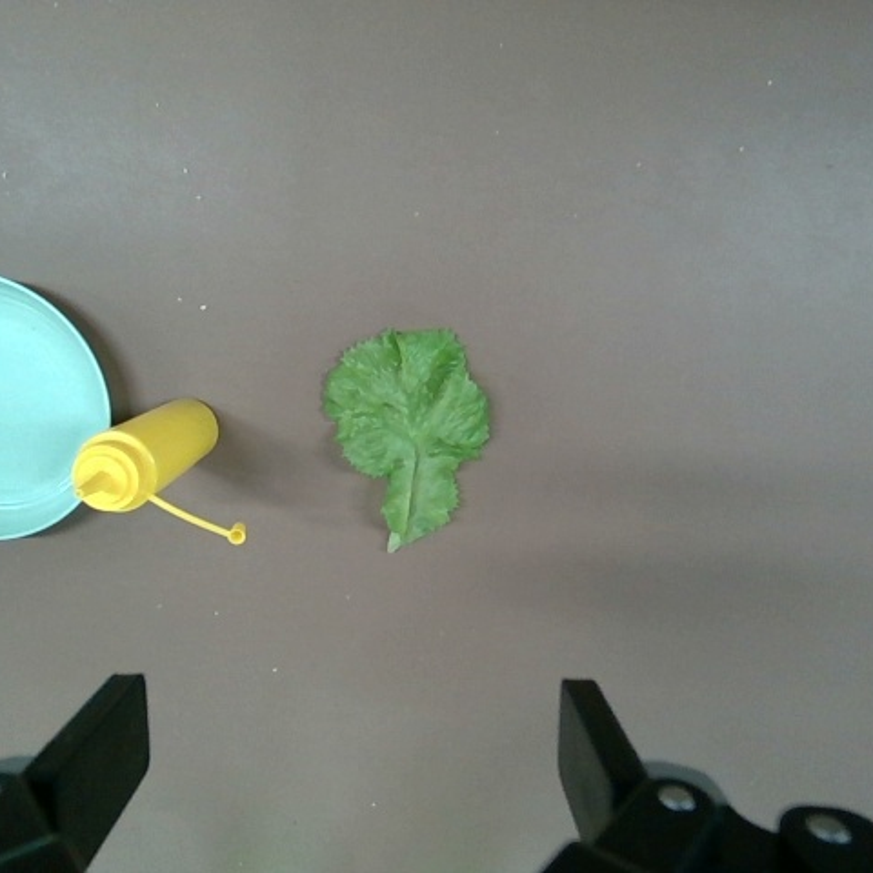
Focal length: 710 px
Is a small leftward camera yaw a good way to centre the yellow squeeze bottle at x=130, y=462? Yes.
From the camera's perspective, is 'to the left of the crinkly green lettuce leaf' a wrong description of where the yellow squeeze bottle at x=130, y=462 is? No.
